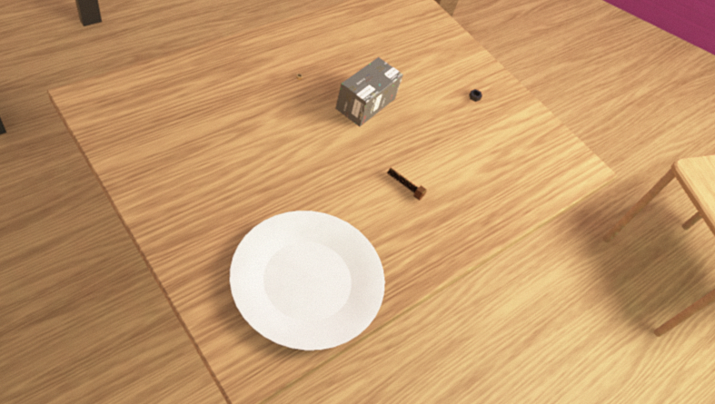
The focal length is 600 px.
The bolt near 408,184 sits 118.9 cm from the camera.
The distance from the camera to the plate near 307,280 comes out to 104.4 cm.
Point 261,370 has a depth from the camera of 94.5 cm.
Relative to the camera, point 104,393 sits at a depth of 164.4 cm.
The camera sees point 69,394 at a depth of 162.6 cm.
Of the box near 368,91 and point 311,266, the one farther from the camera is the box near 368,91.
